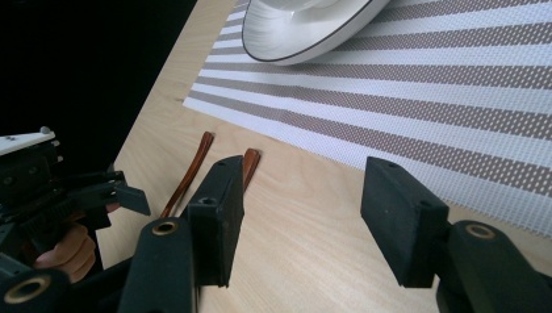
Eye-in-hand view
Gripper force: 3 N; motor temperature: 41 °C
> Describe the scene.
A gripper reaches over a light wooden table with a striped mat and white dishware on it. Two thin brown sticks lie on the table near the jaws. Part of another mechanical device and a hand can be seen at the left against a dark background.
> Along the viewing direction, how far away is point (414, 79)? Tell me briefly.
It's about 16.9 cm away.
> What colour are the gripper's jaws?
The gripper's jaws are black.
> Which is farther out, point (366, 62) or point (93, 179)? Tell me briefly.
The farther one is point (93, 179).
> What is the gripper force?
The gripper force is 3 N.
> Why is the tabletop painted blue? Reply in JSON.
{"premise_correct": false, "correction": "The tabletop isn't blue; it is a light wood colour."}
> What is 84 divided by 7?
It's 12.
> The white plate near (293, 38) and point (161, 200): which of them is farther from the lens? Tell me briefly.
That's point (161, 200).
> Point (414, 79) and the white plate near (293, 38): distance? Tell me briefly.
roughly 12.8 cm
